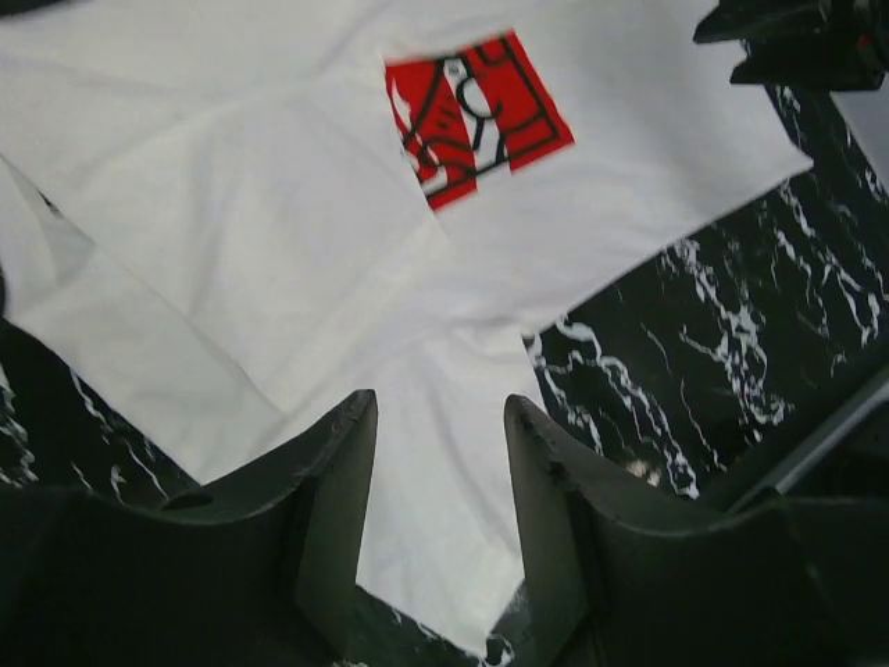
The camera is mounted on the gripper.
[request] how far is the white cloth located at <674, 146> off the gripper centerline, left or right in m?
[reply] 0.21 metres right
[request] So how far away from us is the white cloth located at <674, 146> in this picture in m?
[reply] about 0.49 metres
